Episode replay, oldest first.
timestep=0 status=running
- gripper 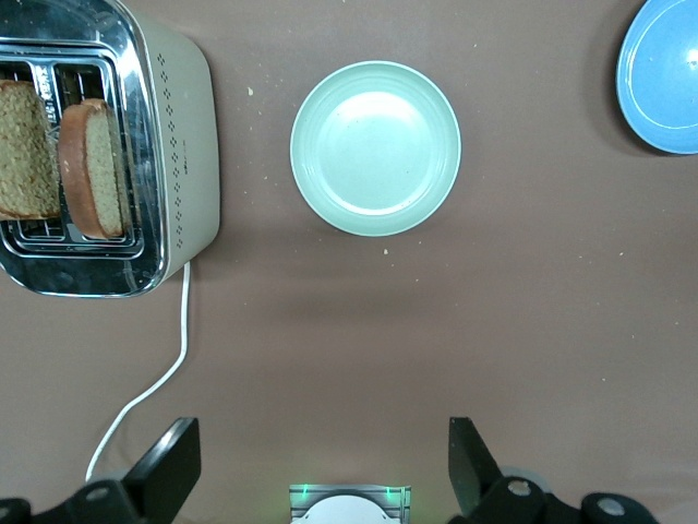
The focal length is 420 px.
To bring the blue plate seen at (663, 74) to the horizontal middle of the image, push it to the left.
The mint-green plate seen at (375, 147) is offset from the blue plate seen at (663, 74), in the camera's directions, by 326 mm left, 76 mm down and 30 mm forward.
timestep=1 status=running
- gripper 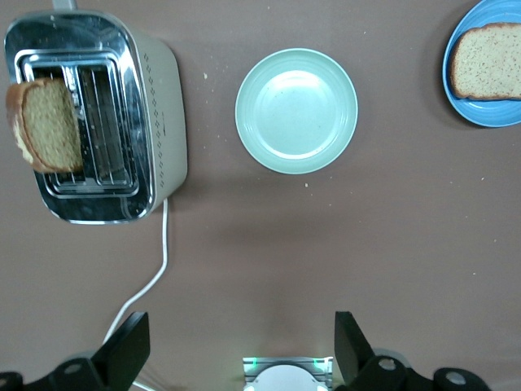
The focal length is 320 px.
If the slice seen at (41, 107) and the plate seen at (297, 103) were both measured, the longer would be the plate.
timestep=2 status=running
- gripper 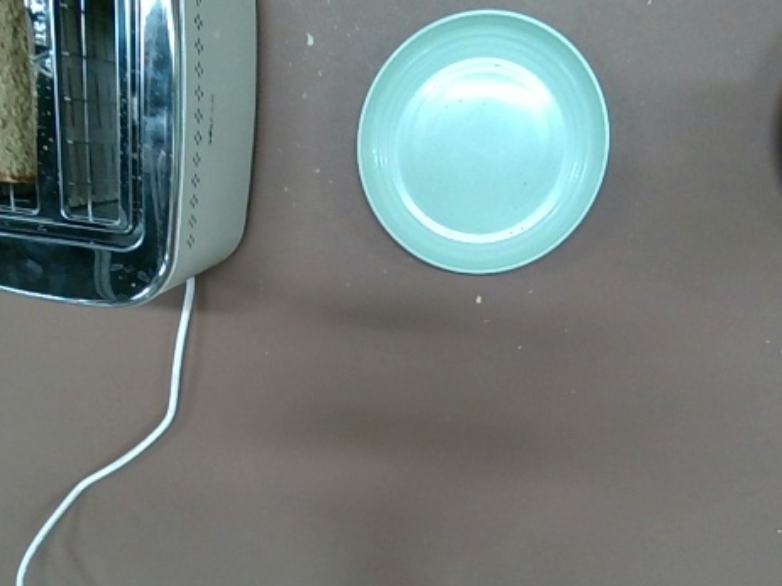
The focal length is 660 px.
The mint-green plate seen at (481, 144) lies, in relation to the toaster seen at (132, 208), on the right side of it in the image.
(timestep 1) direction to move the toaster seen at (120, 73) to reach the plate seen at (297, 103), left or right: right
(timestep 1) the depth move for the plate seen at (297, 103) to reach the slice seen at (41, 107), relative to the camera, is closer
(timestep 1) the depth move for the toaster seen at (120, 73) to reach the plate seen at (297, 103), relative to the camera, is farther
